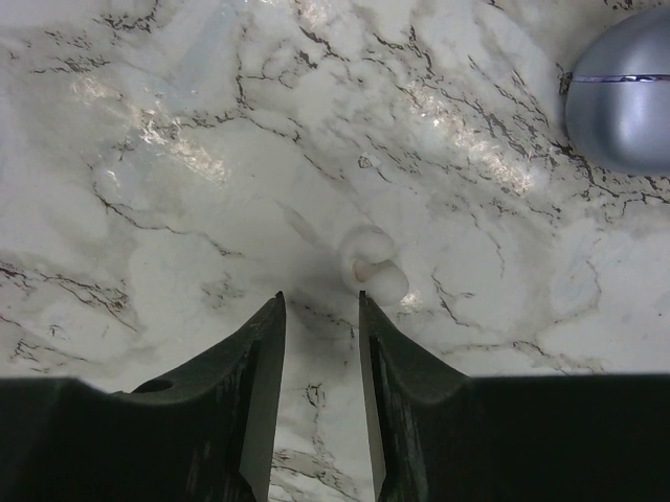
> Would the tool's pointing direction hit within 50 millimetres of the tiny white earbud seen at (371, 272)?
Yes
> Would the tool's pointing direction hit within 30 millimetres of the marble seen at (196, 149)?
No
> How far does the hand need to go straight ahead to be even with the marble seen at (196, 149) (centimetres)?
3.5 centimetres
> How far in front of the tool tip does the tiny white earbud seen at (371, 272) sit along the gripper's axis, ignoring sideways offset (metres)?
0.014 metres
